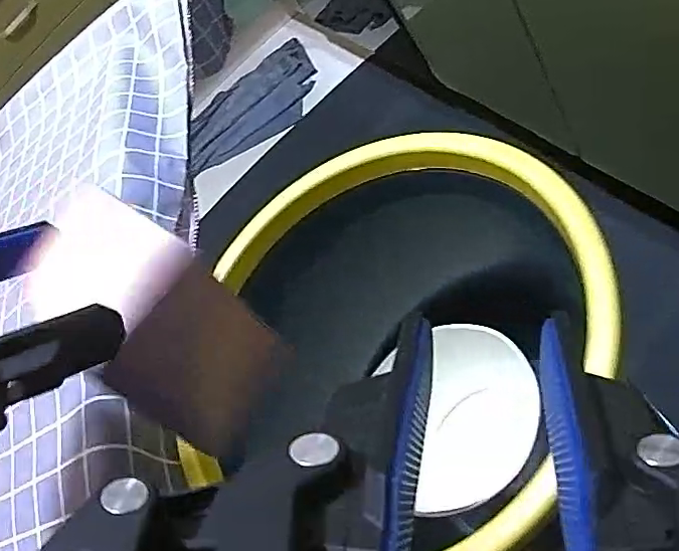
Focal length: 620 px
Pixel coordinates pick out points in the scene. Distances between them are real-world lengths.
| pixel (358, 469) to pixel (77, 146) dist | 18.0 in |
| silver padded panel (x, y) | no silver padded panel in this image |
| camera-to-white disc at (480, 428) distance | 13.5 in |
